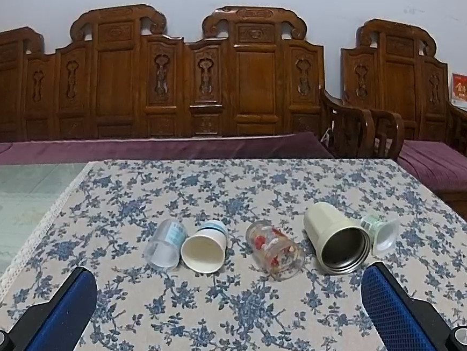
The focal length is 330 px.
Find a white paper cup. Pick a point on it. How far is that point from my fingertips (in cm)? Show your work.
Where the fingertips would meet: at (229, 261), depth: about 13.1 cm
White paper cup: at (202, 252), depth: about 52.0 cm
Forward = object depth - fingertip depth = 52.0 - 13.1 = 38.9 cm
Right of the fingertips: about -4.4 cm
Down from the fingertips: about 8.9 cm
Total distance = sqrt(forward^2 + right^2 + down^2) = sqrt(38.9^2 + (-4.4)^2 + 8.9^2) = 40.1 cm
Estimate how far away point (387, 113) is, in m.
1.128
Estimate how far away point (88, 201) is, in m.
0.742
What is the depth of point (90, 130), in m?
1.593
